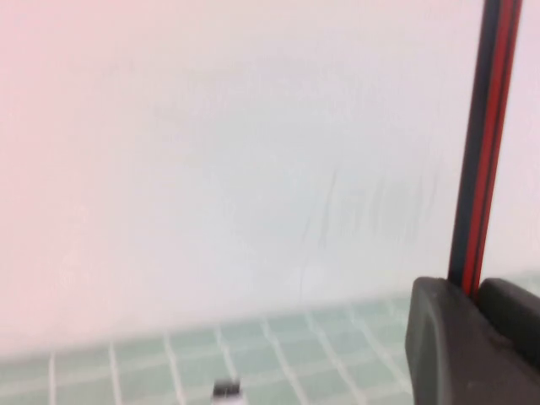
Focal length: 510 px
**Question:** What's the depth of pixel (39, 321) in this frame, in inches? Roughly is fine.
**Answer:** 17 inches.

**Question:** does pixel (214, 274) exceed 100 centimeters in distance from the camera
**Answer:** Nope.

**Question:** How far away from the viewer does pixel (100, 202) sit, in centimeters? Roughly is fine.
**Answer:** 42 centimeters.

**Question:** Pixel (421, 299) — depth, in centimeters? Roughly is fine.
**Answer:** 11 centimeters.

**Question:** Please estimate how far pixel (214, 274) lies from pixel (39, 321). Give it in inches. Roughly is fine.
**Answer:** 6 inches.

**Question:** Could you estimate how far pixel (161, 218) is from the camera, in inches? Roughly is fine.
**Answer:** 17 inches.

